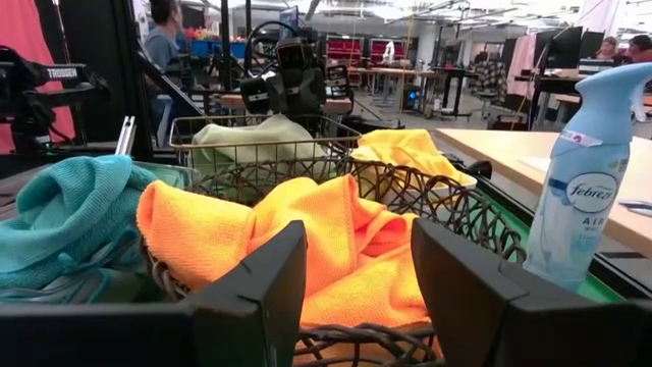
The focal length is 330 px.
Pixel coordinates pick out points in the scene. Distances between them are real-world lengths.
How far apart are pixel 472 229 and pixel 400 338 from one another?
0.715ft

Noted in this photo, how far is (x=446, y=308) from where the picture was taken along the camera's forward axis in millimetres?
81

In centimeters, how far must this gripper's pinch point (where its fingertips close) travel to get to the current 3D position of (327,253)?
11.6

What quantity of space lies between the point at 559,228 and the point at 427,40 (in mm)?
5126

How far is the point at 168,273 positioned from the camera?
0.660ft

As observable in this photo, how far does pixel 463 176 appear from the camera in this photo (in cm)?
47.6

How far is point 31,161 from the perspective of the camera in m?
0.733

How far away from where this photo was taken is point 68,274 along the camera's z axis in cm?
25.7

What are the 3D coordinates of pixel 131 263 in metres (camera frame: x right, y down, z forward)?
(-0.177, 0.074, 0.301)

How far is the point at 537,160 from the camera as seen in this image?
843mm

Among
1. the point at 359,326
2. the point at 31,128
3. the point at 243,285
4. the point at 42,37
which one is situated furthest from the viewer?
the point at 42,37

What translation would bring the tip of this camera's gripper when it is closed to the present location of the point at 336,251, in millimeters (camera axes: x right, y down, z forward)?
(-2, 28, 116)

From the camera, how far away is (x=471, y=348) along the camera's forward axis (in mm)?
70

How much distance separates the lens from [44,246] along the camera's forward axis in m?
0.243

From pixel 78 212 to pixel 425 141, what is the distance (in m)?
0.454

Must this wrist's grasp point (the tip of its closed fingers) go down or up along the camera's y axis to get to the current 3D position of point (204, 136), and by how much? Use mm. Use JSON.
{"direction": "up", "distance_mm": 90}

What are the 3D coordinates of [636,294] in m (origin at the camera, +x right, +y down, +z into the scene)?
(0.349, 0.124, 0.366)

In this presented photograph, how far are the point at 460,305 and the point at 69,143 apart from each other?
978mm

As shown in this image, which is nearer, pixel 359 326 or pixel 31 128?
pixel 359 326

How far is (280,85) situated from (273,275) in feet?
1.667

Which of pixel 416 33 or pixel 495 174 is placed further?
pixel 416 33

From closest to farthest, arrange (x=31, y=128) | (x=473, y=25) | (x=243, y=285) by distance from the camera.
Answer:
(x=243, y=285)
(x=31, y=128)
(x=473, y=25)

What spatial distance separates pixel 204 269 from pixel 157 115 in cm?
68.1

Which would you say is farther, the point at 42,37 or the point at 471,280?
the point at 42,37

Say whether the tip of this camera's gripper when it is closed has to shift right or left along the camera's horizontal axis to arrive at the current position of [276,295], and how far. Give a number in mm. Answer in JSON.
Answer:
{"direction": "left", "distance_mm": 21}

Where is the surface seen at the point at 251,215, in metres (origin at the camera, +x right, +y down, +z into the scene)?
(-0.049, 0.022, 0.218)

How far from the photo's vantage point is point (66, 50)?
8.714 feet
